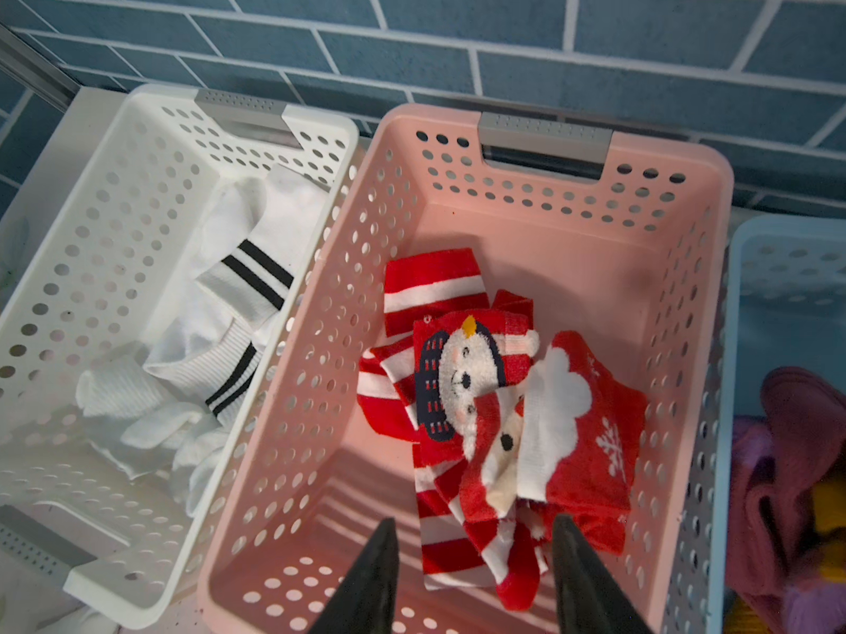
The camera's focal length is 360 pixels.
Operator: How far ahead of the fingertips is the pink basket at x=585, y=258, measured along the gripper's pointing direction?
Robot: 0.211 meters
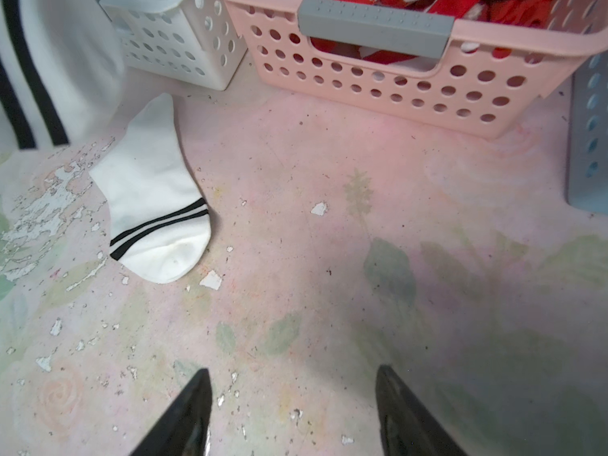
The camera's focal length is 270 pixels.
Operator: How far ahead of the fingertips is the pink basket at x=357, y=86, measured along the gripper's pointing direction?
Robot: 0.166 meters
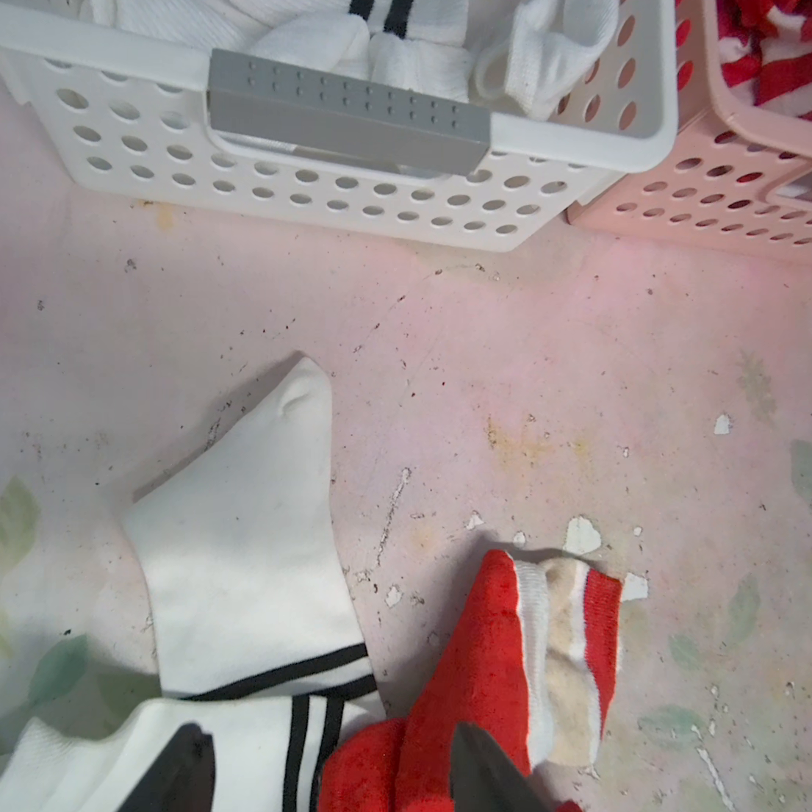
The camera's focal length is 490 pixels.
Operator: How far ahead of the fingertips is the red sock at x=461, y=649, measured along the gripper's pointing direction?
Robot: 0.076 meters
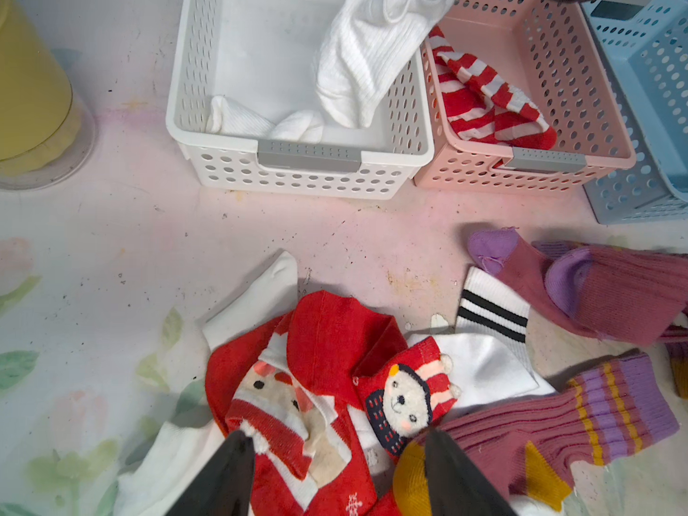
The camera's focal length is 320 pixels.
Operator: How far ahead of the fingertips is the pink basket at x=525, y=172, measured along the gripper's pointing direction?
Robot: 0.257 meters
